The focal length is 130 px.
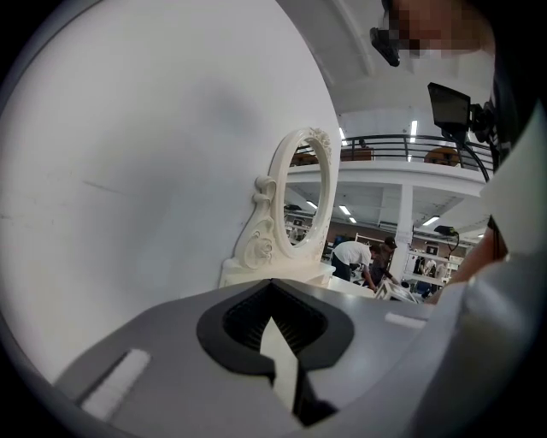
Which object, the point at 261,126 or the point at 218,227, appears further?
the point at 261,126

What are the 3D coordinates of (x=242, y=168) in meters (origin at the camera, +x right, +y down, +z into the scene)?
(-0.088, -0.151, 0.384)

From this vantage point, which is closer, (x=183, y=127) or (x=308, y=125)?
(x=183, y=127)

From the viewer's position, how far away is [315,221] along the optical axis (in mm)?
805

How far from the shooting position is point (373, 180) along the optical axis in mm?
2217

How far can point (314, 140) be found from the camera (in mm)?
598

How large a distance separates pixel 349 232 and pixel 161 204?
6195 millimetres

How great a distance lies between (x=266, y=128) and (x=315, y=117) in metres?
0.482

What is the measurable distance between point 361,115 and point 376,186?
8.952 feet

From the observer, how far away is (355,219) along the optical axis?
497.6 cm

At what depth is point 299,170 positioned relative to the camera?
357.5 centimetres

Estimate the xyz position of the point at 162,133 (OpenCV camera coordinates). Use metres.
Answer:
(-0.244, -0.190, 0.212)

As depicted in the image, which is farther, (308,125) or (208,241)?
(308,125)

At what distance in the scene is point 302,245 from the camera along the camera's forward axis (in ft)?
2.244

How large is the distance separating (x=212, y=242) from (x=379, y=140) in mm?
3976

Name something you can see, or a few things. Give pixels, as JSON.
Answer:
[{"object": "mirror", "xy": [300, 205]}]

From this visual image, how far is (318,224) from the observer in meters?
0.787

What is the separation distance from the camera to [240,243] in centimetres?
39.6
